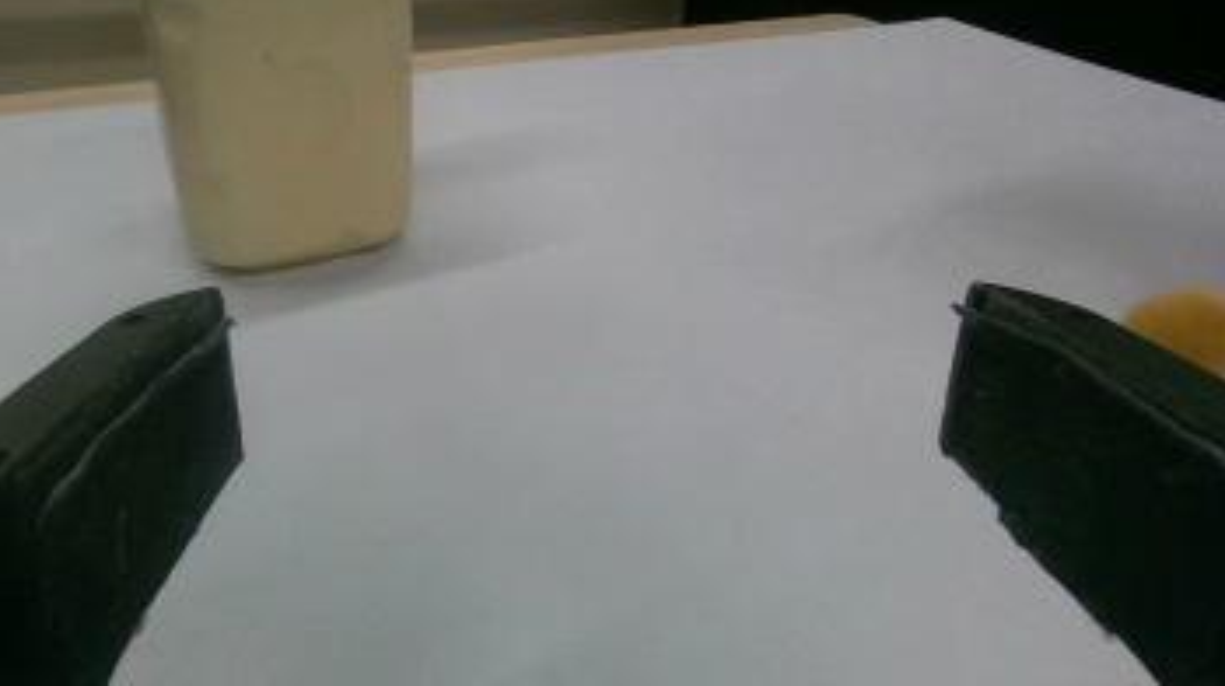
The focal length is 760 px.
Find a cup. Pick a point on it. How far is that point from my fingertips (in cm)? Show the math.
Where the fingertips would meet: pixel (580, 316), depth ≈ 11.4 cm
Cup: pixel (274, 26), depth ≈ 22.8 cm
Ahead = object depth − fingertip depth = 22.8 − 11.4 = 11.4 cm
Right of the fingertips ≈ -8.2 cm
Down from the fingertips ≈ -8.0 cm
Total distance = √(ahead² + right² + down²) = √(11.4² + (-8.2)² + (-8.0)²) = 16.2 cm
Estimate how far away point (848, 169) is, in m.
0.39
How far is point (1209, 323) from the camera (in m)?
0.24
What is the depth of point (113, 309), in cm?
25.5
